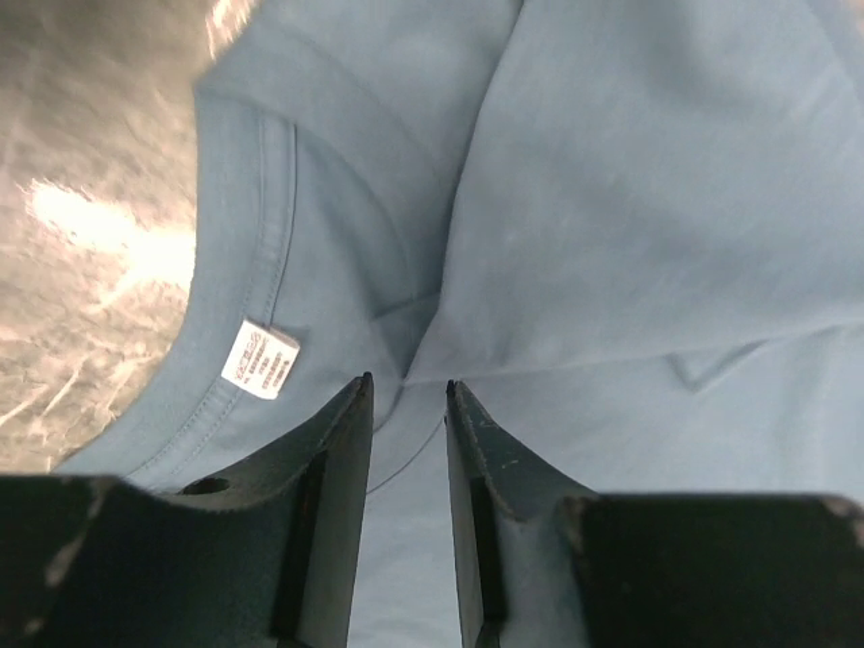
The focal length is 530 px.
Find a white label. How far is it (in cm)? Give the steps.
Pixel: (262, 357)
Endpoints: (233, 349), (287, 372)
Size in pixels = sqrt((287 - 233)^2 + (372 - 349)^2) = 59 px
True size ≈ 2.1 cm
Depth = focal length * true size / size in pixels = 530 * 2.1 / 59 = 18.9 cm
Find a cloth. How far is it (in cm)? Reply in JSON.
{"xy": [583, 208], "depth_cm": 19.3}
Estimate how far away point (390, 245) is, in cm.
18.3
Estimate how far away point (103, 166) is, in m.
0.158
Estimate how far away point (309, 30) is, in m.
0.155
